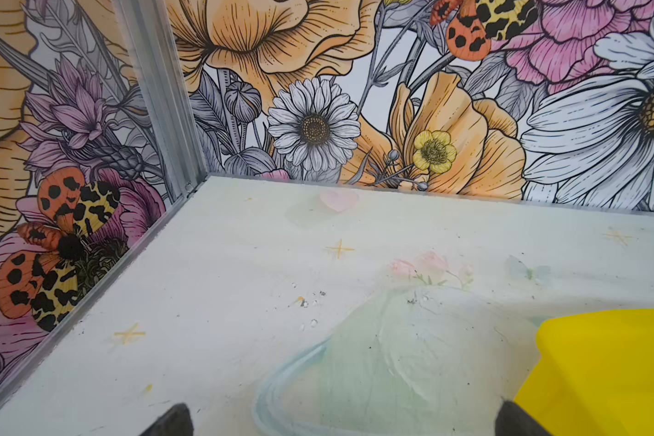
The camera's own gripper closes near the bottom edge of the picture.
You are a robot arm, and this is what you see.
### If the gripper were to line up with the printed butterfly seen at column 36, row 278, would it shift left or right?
left

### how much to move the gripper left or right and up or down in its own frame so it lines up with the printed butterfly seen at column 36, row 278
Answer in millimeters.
278 millimeters to the left / 62 millimeters down

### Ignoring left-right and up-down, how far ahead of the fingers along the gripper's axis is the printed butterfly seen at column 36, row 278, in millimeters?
181 millimeters

